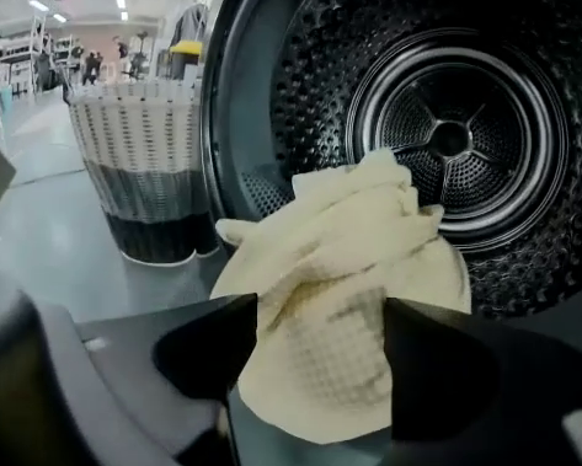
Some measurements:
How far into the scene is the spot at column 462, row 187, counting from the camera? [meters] 0.364m
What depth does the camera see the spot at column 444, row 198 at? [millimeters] 403mm
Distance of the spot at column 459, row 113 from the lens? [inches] 11.8in
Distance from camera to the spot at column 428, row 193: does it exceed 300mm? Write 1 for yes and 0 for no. 1
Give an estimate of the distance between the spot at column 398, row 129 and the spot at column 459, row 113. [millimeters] 176mm
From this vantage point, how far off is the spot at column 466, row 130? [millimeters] 307mm
